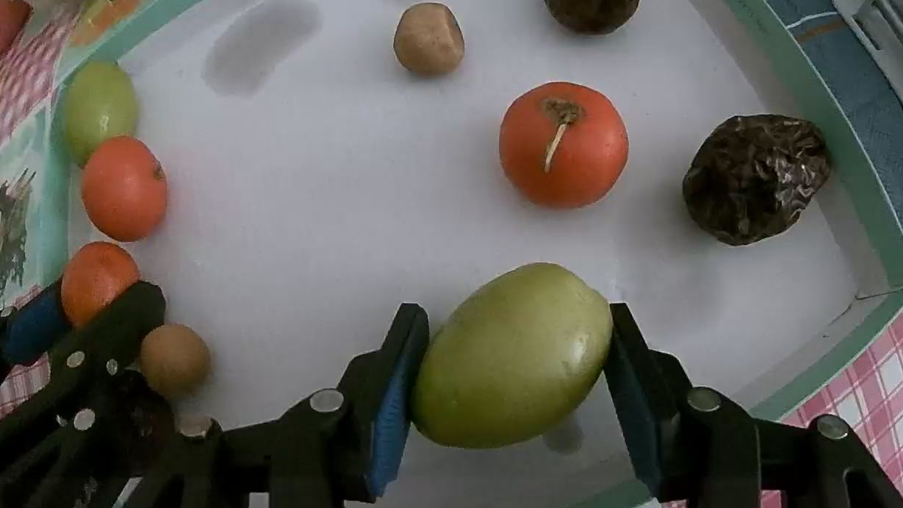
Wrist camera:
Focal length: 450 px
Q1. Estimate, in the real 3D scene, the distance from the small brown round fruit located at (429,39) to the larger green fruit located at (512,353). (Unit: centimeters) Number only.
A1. 10.0

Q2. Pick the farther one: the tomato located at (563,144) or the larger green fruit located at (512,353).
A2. tomato

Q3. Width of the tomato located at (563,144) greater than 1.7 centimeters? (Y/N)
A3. Y

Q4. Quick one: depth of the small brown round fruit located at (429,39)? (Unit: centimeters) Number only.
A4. 13.6

